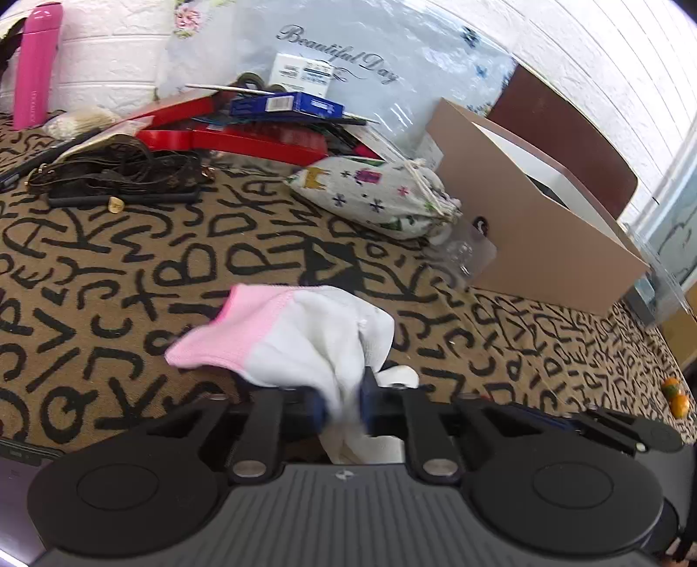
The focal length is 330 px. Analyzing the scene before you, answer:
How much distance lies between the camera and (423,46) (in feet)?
1.121

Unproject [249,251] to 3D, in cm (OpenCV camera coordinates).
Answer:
(-7.0, -3.2, 23.2)

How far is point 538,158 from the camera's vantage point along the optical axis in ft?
1.538

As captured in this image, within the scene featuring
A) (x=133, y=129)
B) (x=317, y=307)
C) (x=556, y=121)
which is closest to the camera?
(x=317, y=307)

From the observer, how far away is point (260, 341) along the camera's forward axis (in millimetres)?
122

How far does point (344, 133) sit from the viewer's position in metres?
0.382

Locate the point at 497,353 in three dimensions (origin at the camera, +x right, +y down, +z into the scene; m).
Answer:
(0.129, 0.048, 0.246)

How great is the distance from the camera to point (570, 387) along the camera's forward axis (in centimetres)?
25.4

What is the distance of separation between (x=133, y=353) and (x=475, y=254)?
10.98 inches

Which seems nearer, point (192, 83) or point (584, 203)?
point (192, 83)

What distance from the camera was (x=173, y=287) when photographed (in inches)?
7.38

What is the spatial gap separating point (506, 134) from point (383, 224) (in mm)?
351

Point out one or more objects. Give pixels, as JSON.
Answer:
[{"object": "white sock", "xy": [323, 345]}]

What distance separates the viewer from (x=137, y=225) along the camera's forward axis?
8.19 inches

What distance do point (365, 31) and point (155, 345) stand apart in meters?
0.435

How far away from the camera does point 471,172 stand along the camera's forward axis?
320mm

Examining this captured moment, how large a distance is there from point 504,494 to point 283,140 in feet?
1.103

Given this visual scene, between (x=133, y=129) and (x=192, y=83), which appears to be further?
(x=192, y=83)
